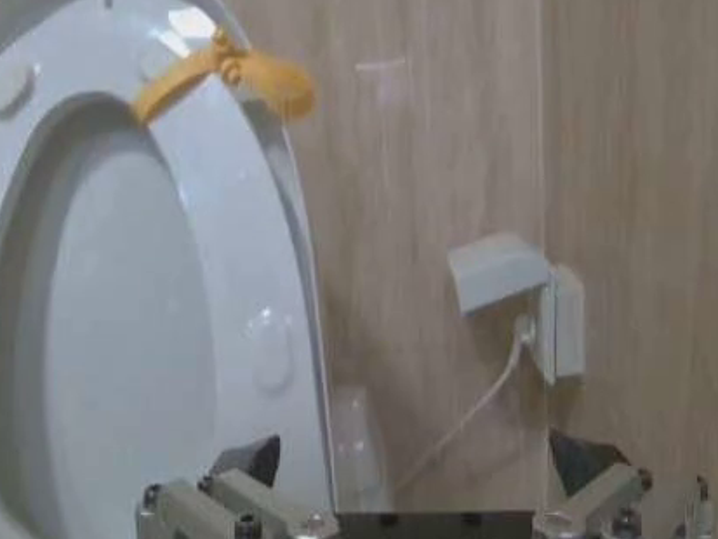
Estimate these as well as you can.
Prompt: what is distance of pixel column 392, row 430 to the camera
A rough figure will do.
Response: 32 in

Prompt: How far off is pixel column 445, row 178 from whoever took this picture? A rough figure will do.
Response: 31 in

Prompt: Pixel column 621, row 173 and pixel column 445, row 178: distance? A rough figure will do.
Response: 10 in

Prompt: What is the true 3D distance from pixel column 392, row 430 to pixel column 30, row 496? A rough figure will do.
Response: 18 in

Prompt: Estimate depth: pixel column 621, row 173. A rough figure will do.
Response: 23 in

Prompt: How far does the camera sit from pixel column 404, row 155? A rough figure will do.
Response: 31 in

Prompt: Determine whether pixel column 136, row 190 is located at a distance greater than 15 in from the camera.
Response: Yes

